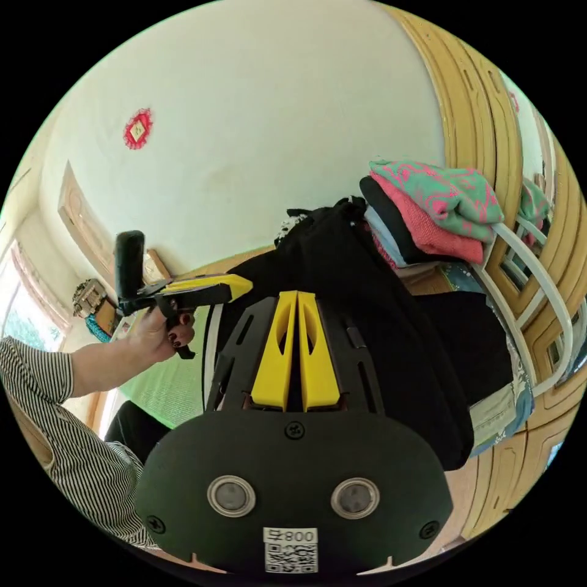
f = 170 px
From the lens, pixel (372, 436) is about 4.1 cm away.
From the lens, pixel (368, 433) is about 4.2 cm away.
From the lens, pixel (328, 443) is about 4.0 cm away.
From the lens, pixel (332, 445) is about 4.0 cm away.
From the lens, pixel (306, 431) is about 4.4 cm away.
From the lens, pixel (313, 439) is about 4.1 cm away.
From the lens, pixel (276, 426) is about 4.5 cm away.
